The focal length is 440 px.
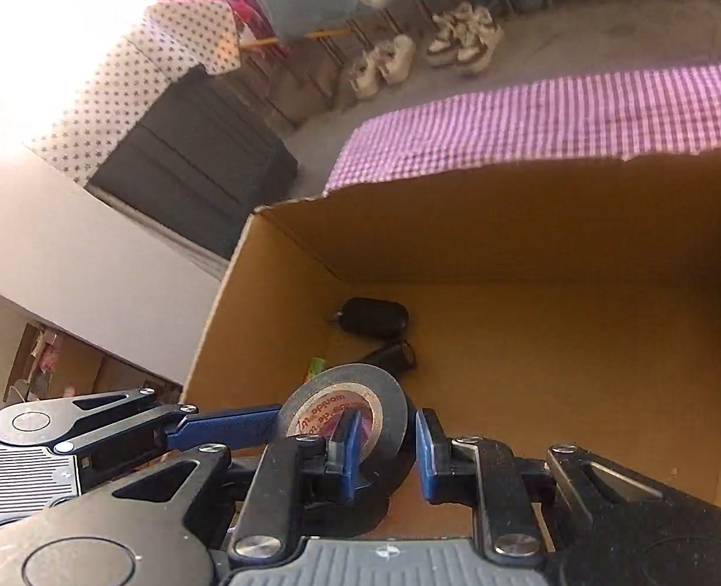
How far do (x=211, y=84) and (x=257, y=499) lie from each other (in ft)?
4.031

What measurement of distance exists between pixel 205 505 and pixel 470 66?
4.267 ft

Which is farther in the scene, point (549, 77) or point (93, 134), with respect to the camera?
point (549, 77)

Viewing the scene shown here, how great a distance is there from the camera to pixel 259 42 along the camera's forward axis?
1.446 m

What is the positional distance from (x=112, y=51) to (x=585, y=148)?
40.71 inches

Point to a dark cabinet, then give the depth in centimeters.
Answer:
(191,158), 105.8 centimeters

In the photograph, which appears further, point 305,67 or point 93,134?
point 305,67

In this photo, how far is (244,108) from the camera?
1178 millimetres

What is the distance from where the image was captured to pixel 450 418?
261 mm

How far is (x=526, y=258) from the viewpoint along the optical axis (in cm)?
24.4

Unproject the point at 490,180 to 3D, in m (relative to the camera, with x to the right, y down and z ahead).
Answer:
(0.060, -0.053, 0.197)

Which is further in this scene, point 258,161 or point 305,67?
point 305,67

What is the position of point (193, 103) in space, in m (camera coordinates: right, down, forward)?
(-0.442, -0.496, 1.026)

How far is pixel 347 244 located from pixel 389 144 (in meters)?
0.188

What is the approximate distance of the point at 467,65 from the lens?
1.133 metres

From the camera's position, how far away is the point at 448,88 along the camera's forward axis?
118.1cm

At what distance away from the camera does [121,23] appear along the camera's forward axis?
0.818 meters

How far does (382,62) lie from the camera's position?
1338 millimetres
